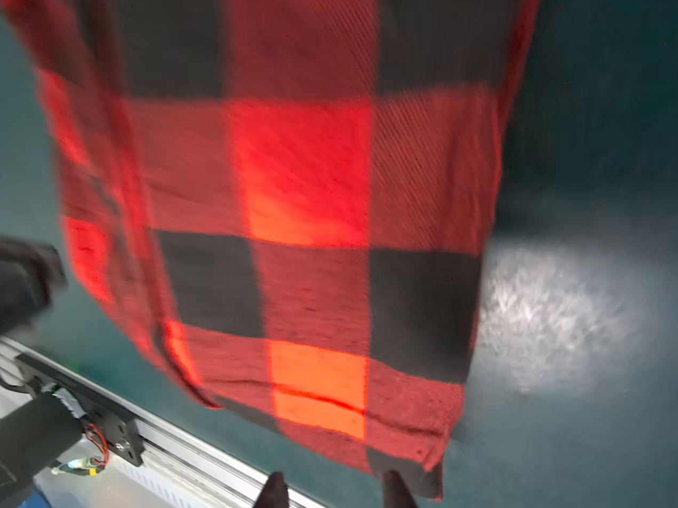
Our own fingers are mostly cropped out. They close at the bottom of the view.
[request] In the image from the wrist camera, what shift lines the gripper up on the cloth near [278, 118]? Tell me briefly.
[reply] Just 0.01 metres to the left and 0.08 metres up.
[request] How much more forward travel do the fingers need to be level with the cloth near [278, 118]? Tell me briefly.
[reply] 0.06 metres from the fingertips.
